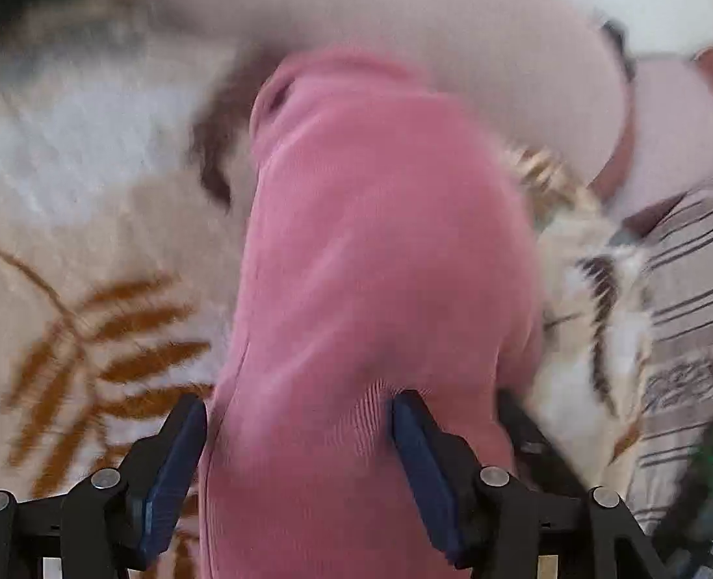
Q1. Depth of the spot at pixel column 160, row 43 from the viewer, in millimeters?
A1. Roughly 209 mm.

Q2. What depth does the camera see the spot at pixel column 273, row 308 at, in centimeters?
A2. Approximately 12.7 cm.

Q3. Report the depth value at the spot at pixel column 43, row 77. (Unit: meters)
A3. Around 0.154 m.

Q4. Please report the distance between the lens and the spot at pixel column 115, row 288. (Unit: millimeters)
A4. It's 155 mm away.

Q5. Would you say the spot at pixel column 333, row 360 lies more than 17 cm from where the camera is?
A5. No.

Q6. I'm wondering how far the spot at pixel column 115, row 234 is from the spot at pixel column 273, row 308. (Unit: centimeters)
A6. 9.7 cm or so.

